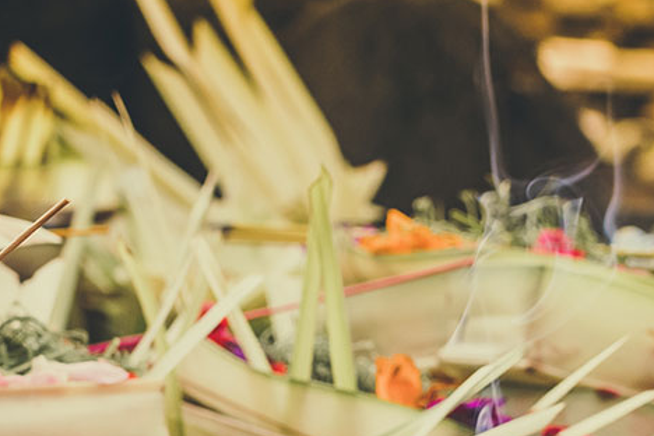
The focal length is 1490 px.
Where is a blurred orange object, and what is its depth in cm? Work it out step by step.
Position in the image: (407, 236)
Edge pixels: (359, 238), (466, 242)
Apparent size = sqrt((466 - 359)^2 + (242 - 238)^2) = 107 px
Physical size: about 4.5 cm
Distance = focal length * physical size / apparent size = 1490 * 4.5 / 107 = 62.7 cm
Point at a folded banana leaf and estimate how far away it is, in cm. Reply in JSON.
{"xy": [593, 323], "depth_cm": 56.1}
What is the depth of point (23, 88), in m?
0.692
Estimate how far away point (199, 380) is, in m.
0.545
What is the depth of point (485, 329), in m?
0.574
